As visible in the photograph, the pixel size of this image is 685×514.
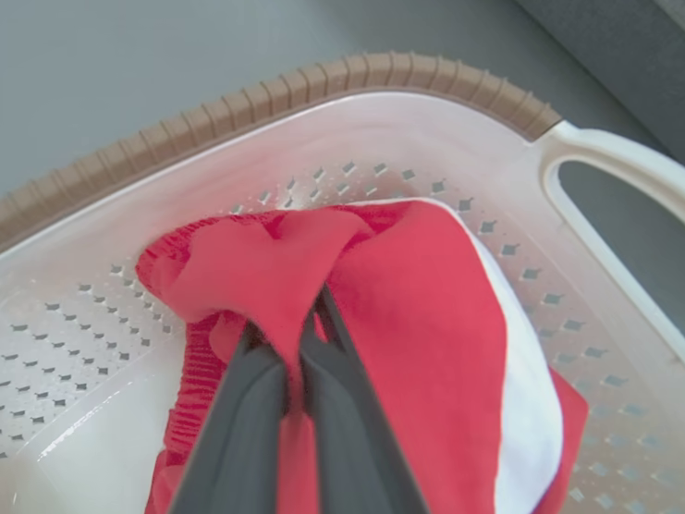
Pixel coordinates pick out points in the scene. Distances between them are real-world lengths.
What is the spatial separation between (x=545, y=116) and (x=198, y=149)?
0.11m

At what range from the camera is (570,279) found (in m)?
0.18

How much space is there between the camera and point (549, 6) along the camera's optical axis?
0.950 feet

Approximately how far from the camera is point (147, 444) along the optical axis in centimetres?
25.9

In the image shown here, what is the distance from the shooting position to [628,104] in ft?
0.98

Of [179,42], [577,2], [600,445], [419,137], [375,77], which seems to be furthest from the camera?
[179,42]

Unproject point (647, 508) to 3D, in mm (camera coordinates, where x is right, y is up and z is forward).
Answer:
(117, -97, 187)

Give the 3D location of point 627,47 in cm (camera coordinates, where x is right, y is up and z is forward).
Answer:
(16.6, 12.2, 26.7)

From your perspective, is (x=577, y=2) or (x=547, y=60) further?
(x=547, y=60)

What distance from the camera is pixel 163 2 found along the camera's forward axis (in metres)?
0.34

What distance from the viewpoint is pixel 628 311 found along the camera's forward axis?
0.544 feet

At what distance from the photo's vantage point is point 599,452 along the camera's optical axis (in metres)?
0.20

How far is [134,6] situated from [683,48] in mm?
372

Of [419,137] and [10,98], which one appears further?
[10,98]

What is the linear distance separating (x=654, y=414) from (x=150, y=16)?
0.40 m

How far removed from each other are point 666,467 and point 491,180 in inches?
4.89

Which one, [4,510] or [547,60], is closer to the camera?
[4,510]

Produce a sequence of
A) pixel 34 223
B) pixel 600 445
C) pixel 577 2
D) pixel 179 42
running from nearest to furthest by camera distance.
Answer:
pixel 34 223, pixel 600 445, pixel 577 2, pixel 179 42

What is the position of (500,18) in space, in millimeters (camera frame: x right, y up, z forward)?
(131, 198, 373)

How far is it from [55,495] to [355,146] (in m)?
0.25

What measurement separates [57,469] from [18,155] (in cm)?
21.6

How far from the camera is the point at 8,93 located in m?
0.31

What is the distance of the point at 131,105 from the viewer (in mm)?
325
